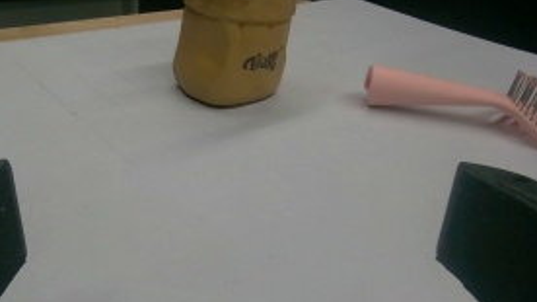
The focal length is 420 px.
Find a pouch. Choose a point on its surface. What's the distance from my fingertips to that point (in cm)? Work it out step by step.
Where the fingertips would meet: at (229, 185), depth ≈ 10.8 cm
Pouch: at (232, 51), depth ≈ 27.9 cm
Forward = object depth - fingertip depth = 27.9 - 10.8 = 17.1 cm
Right of the fingertips ≈ 0.9 cm
Down from the fingertips ≈ -9.6 cm
Straight-line distance = sqrt(forward^2 + right^2 + down^2) = sqrt(17.1^2 + 0.9^2 + (-9.6)^2) = 19.6 cm
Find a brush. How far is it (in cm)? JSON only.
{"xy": [499, 102], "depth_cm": 30.4}
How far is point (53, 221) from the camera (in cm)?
19.5
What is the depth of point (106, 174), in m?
0.23
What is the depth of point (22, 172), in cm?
22.2
